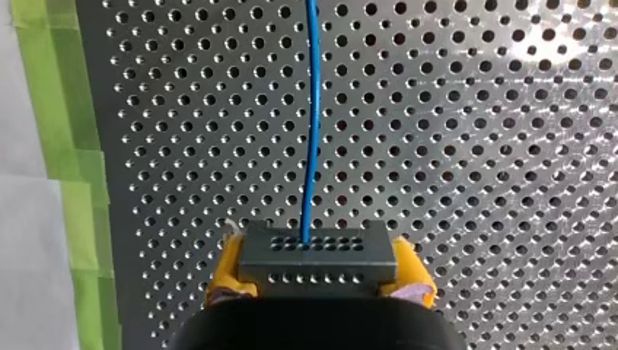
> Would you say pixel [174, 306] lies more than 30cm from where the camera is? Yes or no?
yes
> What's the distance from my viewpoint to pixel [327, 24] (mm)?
315mm
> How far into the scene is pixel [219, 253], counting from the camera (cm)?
37.2cm
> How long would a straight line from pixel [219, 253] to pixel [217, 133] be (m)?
0.102m
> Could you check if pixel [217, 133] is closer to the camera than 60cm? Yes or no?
yes
